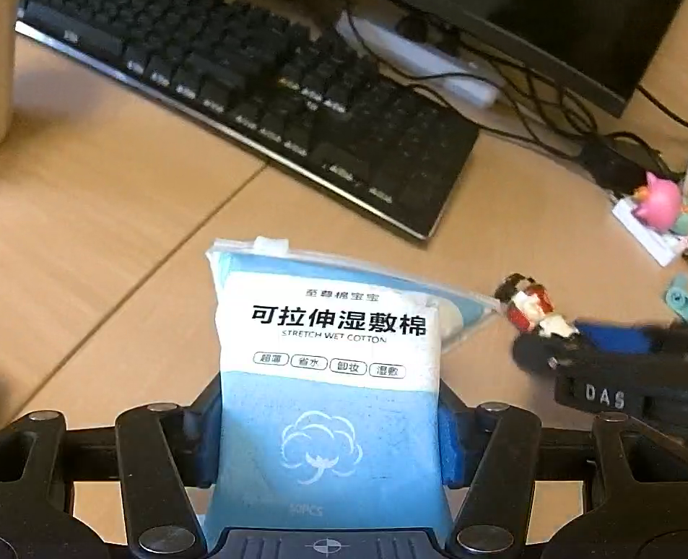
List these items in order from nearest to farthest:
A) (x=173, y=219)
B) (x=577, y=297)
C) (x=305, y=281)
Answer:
(x=305, y=281) < (x=173, y=219) < (x=577, y=297)

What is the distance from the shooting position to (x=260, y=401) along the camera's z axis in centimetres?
11.9

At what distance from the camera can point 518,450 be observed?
0.283ft

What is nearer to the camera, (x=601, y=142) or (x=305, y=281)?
(x=305, y=281)

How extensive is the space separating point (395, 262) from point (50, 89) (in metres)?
0.261

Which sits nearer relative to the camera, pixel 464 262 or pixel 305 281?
pixel 305 281

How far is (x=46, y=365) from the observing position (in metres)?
0.205

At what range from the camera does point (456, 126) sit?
0.377 meters

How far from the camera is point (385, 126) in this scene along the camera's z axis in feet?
1.143

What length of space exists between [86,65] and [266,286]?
12.47 inches

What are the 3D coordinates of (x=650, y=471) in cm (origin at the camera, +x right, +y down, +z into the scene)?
(5.2, 3.3, 7.8)

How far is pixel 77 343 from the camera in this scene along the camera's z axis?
0.712ft

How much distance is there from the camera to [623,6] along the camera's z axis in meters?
0.348

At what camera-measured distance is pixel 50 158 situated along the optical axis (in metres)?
0.279

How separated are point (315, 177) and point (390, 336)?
0.695 feet

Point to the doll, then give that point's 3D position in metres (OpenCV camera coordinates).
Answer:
(530, 306), at (0.107, 0.016, 0.300)

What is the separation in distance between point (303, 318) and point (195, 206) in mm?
189

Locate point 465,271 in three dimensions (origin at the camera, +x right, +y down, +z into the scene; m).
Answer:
(0.076, -0.005, 0.337)
